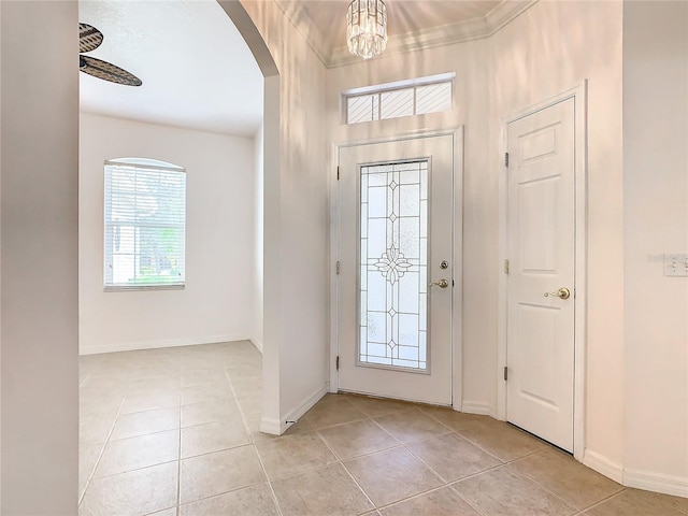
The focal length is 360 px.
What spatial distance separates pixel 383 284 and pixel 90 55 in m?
3.06

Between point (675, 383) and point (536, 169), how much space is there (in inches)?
52.7

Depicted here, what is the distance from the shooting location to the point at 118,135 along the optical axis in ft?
14.1

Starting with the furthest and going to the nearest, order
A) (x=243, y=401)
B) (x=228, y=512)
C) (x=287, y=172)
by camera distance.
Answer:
(x=243, y=401) > (x=287, y=172) > (x=228, y=512)

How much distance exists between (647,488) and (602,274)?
1069 mm

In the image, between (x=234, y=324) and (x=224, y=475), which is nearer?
(x=224, y=475)

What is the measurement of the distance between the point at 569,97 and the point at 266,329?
2.30 m

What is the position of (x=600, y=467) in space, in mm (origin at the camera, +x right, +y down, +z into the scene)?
(1359, 1108, 1904)

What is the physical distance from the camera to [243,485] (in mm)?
1793

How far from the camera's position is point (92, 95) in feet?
12.0

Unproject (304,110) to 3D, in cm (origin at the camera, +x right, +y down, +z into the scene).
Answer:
(-29, -109, 266)

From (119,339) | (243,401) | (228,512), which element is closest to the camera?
(228,512)

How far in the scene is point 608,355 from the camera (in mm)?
1885

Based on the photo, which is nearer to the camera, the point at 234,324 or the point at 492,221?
the point at 492,221

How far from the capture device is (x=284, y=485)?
70.6 inches

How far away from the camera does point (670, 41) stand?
1761mm

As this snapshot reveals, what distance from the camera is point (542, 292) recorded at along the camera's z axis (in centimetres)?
223

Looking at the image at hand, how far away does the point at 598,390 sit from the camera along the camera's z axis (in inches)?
76.2

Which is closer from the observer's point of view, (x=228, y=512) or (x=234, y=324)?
(x=228, y=512)

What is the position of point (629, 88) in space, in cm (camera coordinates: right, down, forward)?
(143, -85, 180)

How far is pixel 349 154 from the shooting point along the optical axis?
9.57ft

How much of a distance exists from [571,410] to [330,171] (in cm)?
232

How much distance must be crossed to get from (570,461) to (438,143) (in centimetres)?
218
